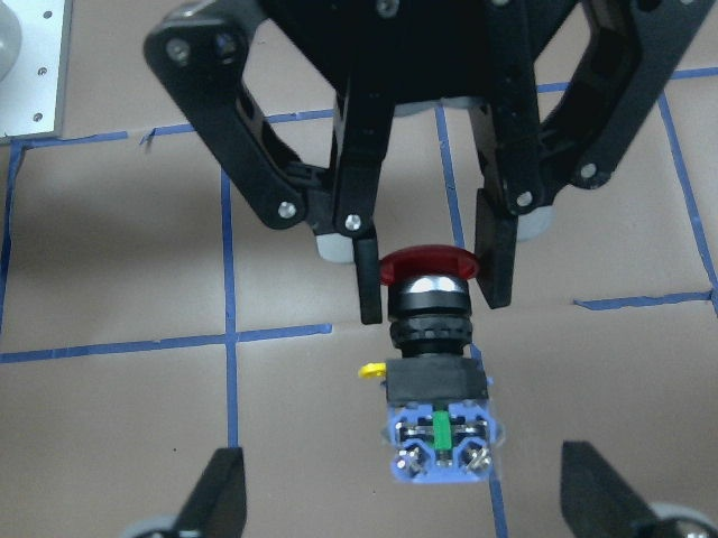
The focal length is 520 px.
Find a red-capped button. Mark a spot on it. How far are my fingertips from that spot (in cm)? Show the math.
Where the fingertips would meet: at (399, 456), depth ≈ 16.0 cm
Red-capped button: at (410, 262), depth ≈ 17.1 cm
Forward = object depth - fingertip depth = 17.1 - 16.0 = 1.1 cm
Right of the fingertips ≈ 0.4 cm
Down from the fingertips ≈ -6.0 cm
Distance = √(forward² + right² + down²) = √(1.1² + 0.4² + (-6.0)²) = 6.1 cm
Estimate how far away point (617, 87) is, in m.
0.14
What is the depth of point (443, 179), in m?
0.55
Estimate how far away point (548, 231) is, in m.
0.53
